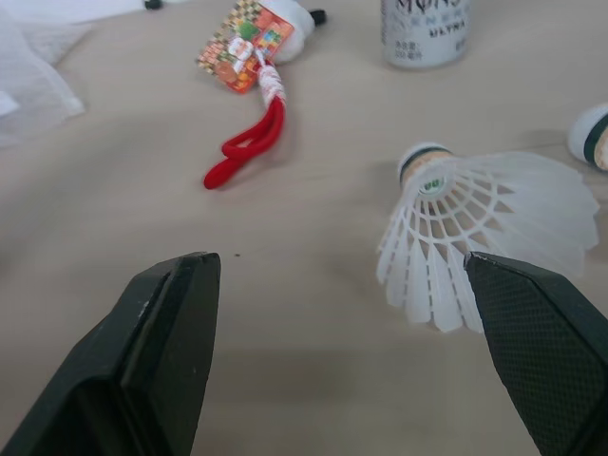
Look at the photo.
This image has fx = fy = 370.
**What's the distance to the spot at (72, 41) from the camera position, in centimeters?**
40.7cm

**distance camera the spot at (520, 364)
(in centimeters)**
7.7cm

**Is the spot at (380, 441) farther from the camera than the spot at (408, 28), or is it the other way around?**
The spot at (408, 28)

